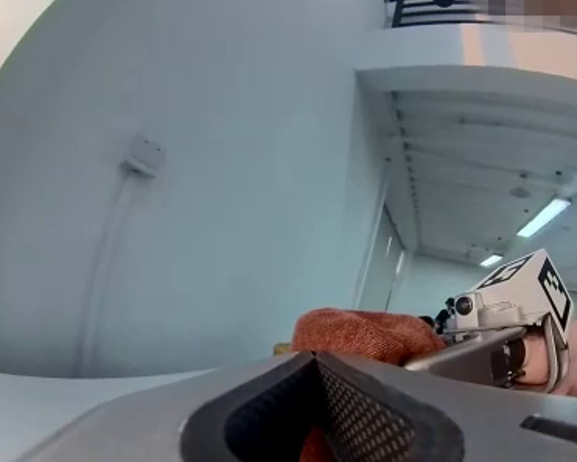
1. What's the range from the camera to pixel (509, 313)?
Roughly 5.2 inches from the viewpoint.
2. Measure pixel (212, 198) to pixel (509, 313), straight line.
roughly 27.9 inches
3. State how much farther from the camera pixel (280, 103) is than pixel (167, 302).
9.3 inches.
